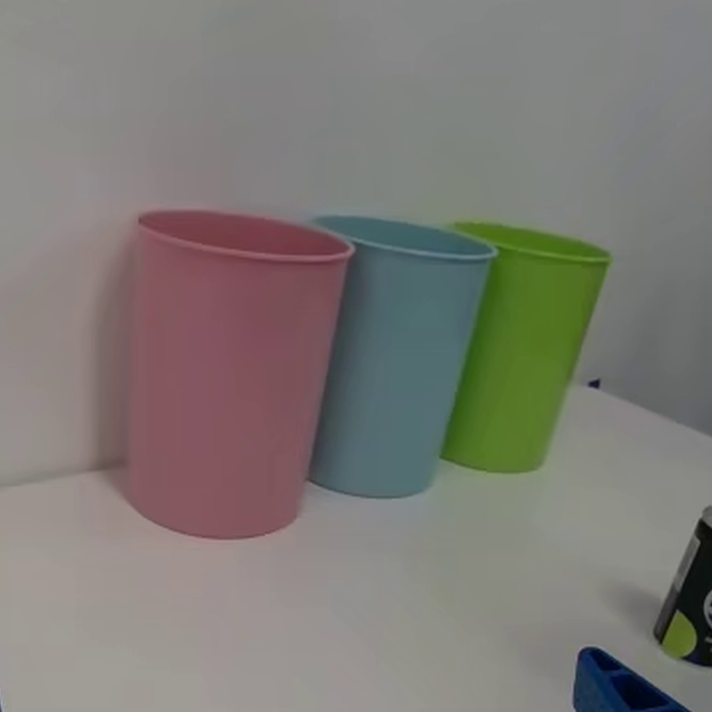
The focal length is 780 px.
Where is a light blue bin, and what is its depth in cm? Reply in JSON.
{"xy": [406, 321], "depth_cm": 59.1}
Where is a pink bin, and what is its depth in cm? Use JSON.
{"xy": [228, 351], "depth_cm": 50.5}
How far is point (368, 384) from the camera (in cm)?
62.0
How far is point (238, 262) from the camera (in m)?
0.474
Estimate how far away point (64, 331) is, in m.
0.587
